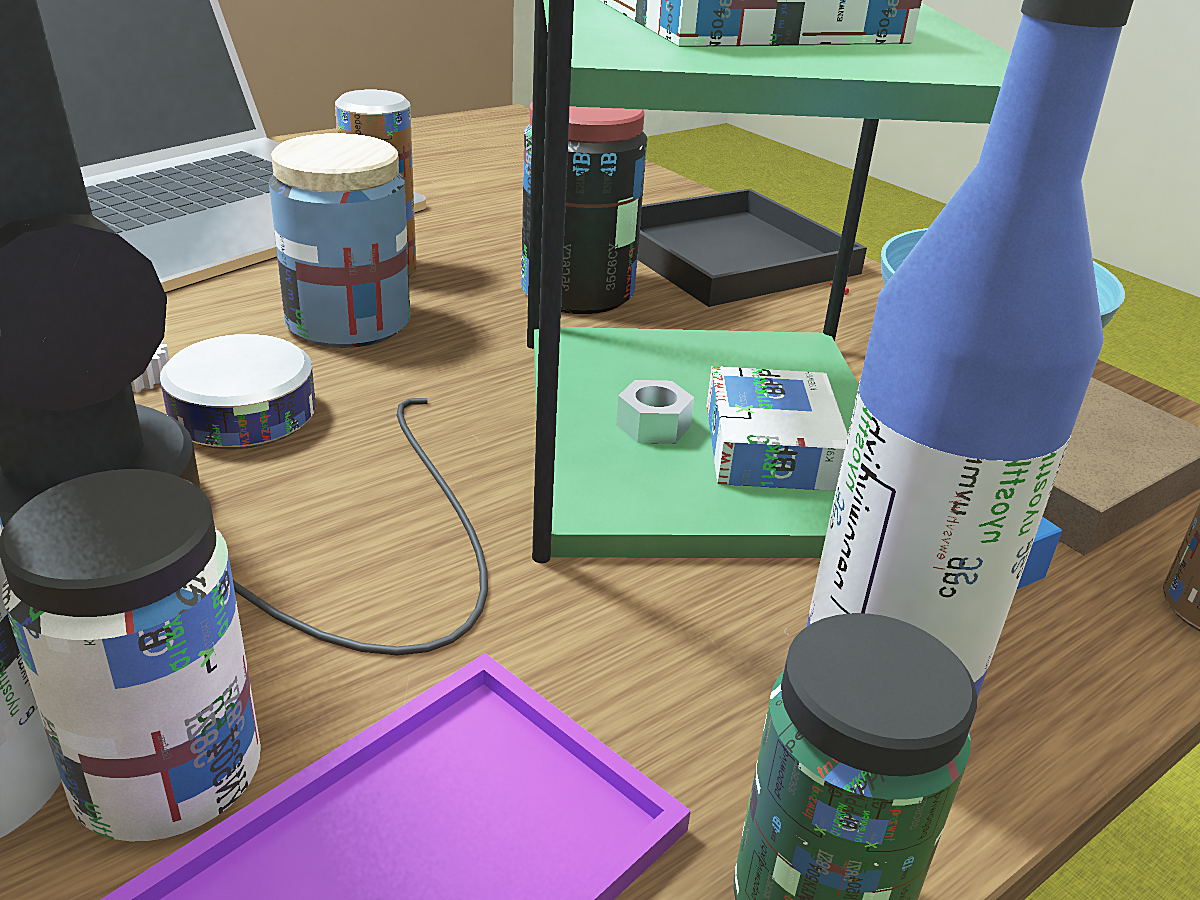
Judging by the image, how wide do you think the can at (239, 390) is? Answer in a sentence.
From the image, the width of the can at (239, 390) is estimated at 8.2cm.
Please identify which of the can at (239, 390) and the bottle at (979, 359) is nearest the camera. Answer in a sentence.
Between the can at (239, 390) and the bottle at (979, 359), the one more in the foreground is the bottle.
how far away is the box at (775, 428) from the camera in this shot
Answer in a sentence.
The box at (775, 428) lies at roughly 57.1cm from the camera.
